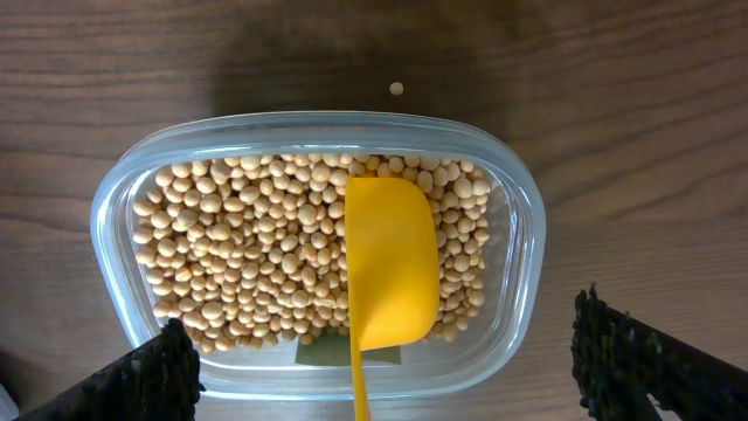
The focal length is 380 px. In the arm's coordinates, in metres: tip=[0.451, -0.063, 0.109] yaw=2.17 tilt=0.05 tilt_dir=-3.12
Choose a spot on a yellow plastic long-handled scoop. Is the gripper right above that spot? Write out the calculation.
Yellow plastic long-handled scoop: pixel (390, 235)
Going straight down, the gripper lands at: (367, 268)
Offset right in the picture ≈ 0.008 m
Offset up in the picture ≈ 0.009 m
Picture right, in the arm's axes = (cos(yaw), sin(yaw)) = (cos(2.17), sin(2.17)) = (-0.564, 0.826)
Picture up, in the arm's axes = (-sin(yaw), cos(yaw)) = (-0.826, -0.564)
Move = offset right * picture right + offset up * picture up = 0.008 * (-0.564, 0.826) + 0.009 * (-0.826, -0.564) = (-0.012, 0.002) m
Target = tip + move = (0.451, -0.063) + (-0.012, 0.002) = (0.439, -0.061) m
Distance to move = sqrt((-0.012)^2 + 0.002^2) = 0.012 m
Lined up (within 0.02 m)? 0.012 < 0.02, so yes
